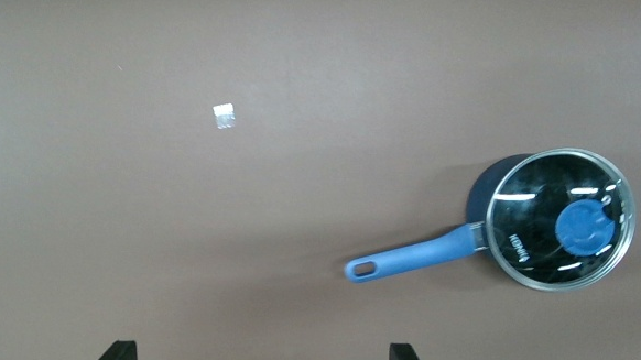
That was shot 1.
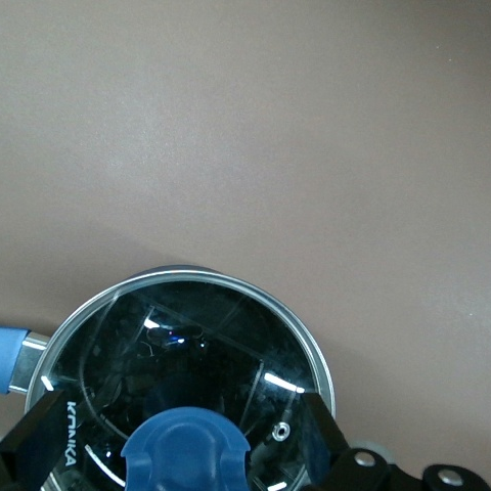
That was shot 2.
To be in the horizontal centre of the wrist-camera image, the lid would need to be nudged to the right.
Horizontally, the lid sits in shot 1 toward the right.
